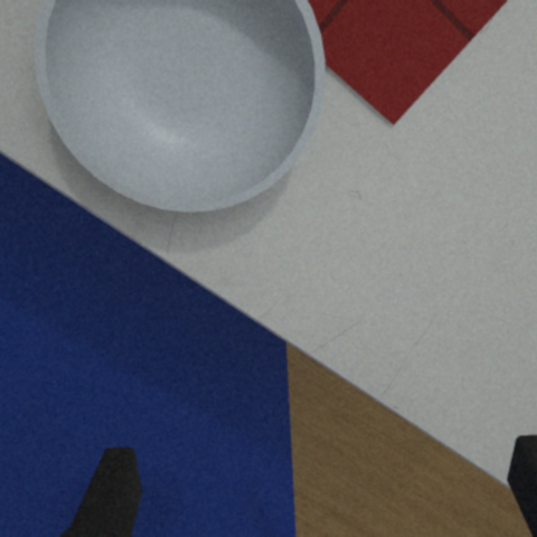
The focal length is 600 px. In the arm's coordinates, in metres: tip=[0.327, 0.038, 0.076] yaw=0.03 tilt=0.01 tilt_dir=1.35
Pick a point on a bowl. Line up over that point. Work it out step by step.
Bowl: at (181, 93)
Spot straight below the gripper: (300, 248)
Offset right in the image ≈ -0.040 m
Offset up in the image ≈ 0.061 m
Image right, in the arm's axes = (cos(yaw), sin(yaw)) = (cos(0.03), sin(0.03)) = (1.000, 0.030)
Image up, in the arm's axes = (-sin(yaw), cos(yaw)) = (-0.030, 1.000)
Move = offset right * image right + offset up * image up = -0.040 * (1.000, 0.030) + 0.061 * (-0.030, 1.000) = (-0.042, 0.060) m
Goal = tip + move = (0.327, 0.038) + (-0.042, 0.060) = (0.285, 0.098) m
Distance to move = sqrt((-0.042)^2 + 0.060^2) = 0.073 m
Lined up already (within 0.02 m)? 0.073 >= 0.02, so no
